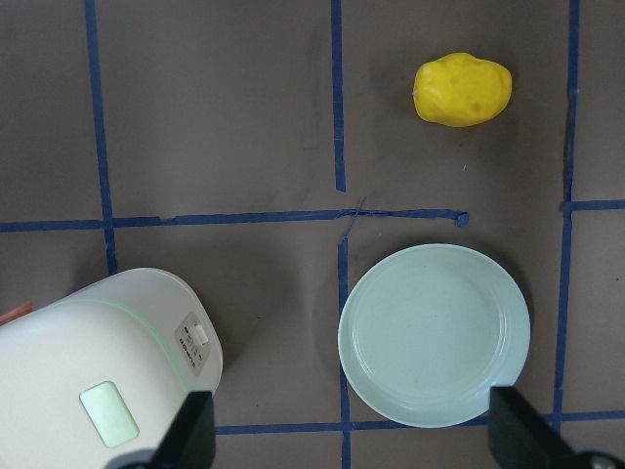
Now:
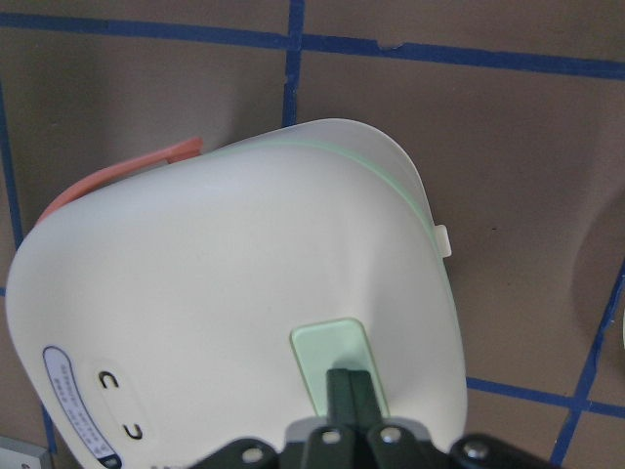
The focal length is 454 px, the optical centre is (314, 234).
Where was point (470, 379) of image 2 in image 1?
[273, 426]
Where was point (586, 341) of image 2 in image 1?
[335, 380]
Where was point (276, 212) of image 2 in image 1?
[63, 336]
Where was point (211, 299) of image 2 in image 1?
[34, 388]
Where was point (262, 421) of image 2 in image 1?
[73, 453]
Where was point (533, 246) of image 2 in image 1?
[284, 324]
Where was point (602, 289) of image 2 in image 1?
[332, 343]
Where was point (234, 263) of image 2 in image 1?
[44, 366]
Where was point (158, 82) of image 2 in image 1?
[18, 259]
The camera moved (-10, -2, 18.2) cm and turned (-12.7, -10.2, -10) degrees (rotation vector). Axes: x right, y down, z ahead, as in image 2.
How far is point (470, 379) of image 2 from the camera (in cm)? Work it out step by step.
Match in image 1: (273, 426)
Lens distortion: small
With the camera's turn undone = (273, 426) rotated by (12.7, 10.2, 10) degrees = (332, 313)
Shift in x = 332 - 470 = -138 px
Pixels from centre = 332 - 314 = 18 px
Depth = (focal length × move right - pixels from centre × move ahead) / shift = (454 × (-10) - 18 × 18.2) / (-138) = (-4540 - 327.6) / (-138) = -4867.6 / (-138) = 35.3 cm
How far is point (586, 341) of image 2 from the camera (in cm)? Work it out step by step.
Match in image 1: (335, 380)
Lens distortion: small
With the camera's turn undone = (335, 380) rotated by (12.7, 10.2, 10) degrees = (398, 285)
Shift in x = 398 - 586 = -188 px
Pixels from centre = 398 - 314 = 84 px
Depth = (focal length × move right - pixels from centre × move ahead) / shift = (454 × (-10) - 84 × 18.2) / (-188) = (-4540 - 1528.8) / (-188) = -6068.8 / (-188) = 32.3 cm
